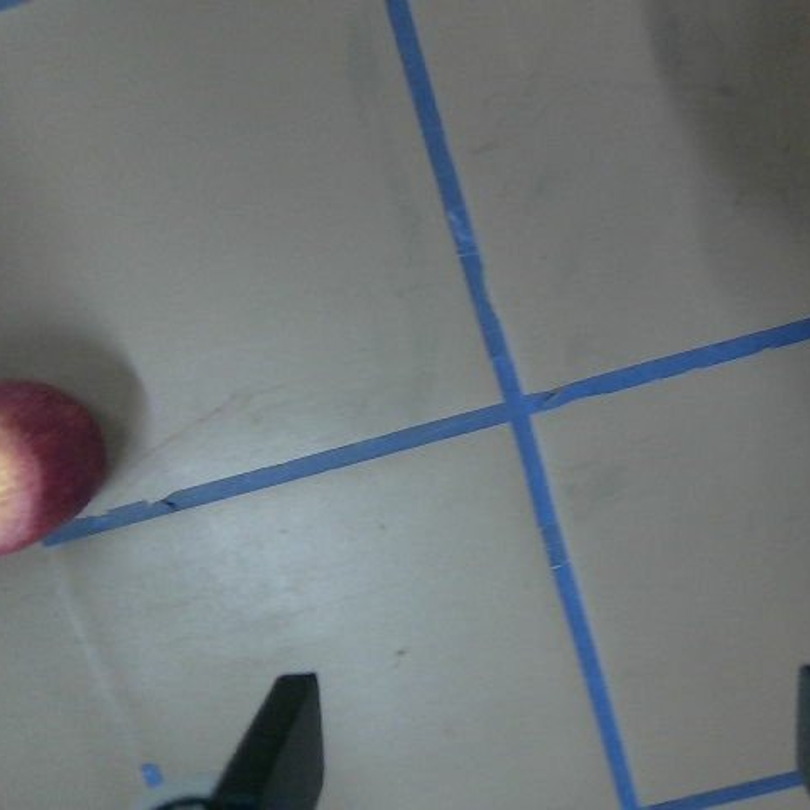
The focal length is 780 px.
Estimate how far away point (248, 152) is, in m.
0.351
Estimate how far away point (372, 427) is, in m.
0.381
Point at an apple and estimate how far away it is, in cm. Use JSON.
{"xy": [29, 454], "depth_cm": 33.2}
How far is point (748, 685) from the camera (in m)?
0.414
